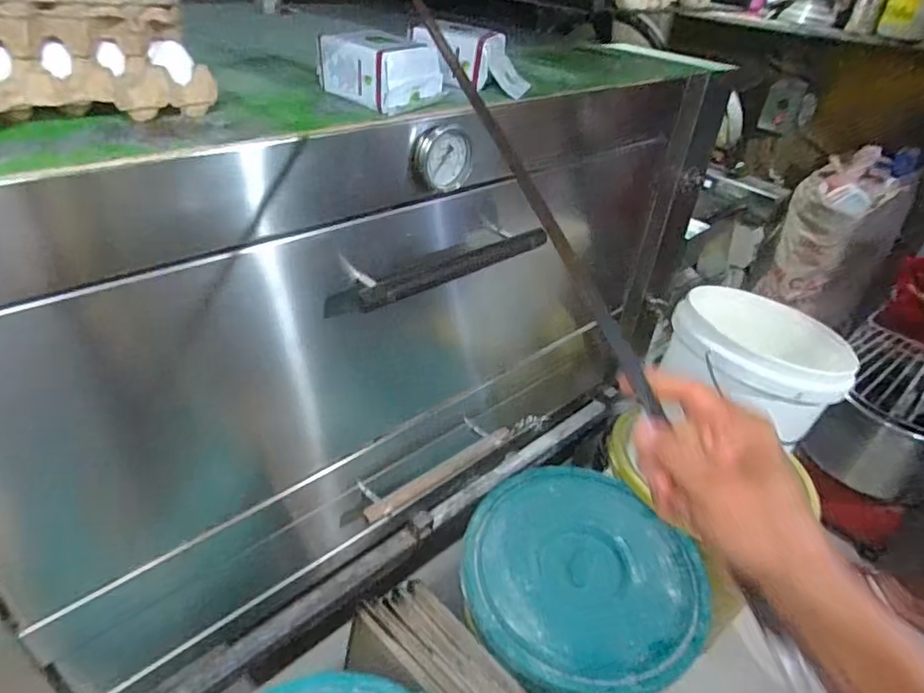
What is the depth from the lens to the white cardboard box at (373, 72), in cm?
67.6
